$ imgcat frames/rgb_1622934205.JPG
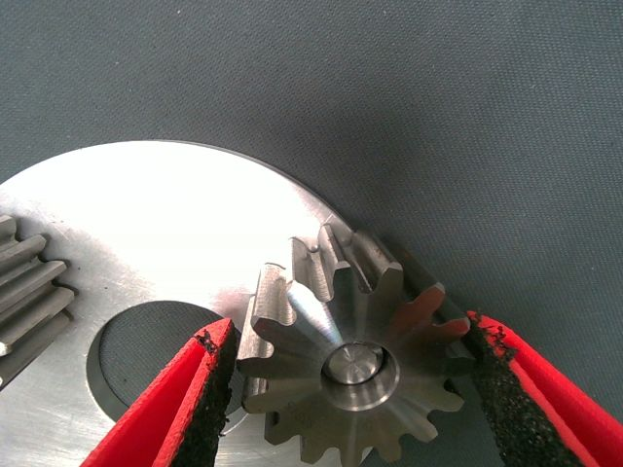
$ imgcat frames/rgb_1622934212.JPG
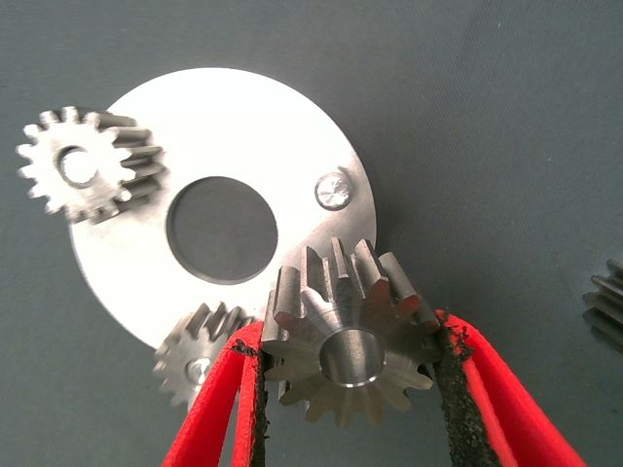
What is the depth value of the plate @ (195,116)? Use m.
~0.153 m
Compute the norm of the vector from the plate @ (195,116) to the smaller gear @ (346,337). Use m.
~0.111 m
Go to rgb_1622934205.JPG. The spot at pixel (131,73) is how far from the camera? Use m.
~0.093 m
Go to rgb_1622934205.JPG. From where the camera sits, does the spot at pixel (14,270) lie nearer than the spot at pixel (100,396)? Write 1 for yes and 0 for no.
1
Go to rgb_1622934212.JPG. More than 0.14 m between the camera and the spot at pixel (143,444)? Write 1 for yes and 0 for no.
1
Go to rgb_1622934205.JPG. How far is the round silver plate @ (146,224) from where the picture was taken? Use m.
~0.096 m
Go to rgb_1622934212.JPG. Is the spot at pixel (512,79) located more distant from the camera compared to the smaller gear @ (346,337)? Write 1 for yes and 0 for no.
1
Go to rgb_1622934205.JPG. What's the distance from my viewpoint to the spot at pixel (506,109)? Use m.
~0.101 m
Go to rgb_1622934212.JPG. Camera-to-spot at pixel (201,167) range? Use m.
~0.158 m
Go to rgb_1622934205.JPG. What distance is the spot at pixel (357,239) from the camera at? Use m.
~0.096 m
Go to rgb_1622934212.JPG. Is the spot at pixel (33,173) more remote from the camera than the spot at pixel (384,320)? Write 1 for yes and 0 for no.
1
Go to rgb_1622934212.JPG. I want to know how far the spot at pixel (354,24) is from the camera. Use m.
~0.152 m
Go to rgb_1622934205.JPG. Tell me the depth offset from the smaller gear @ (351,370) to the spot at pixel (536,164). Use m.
~0.024 m
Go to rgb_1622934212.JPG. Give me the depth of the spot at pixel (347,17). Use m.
~0.151 m
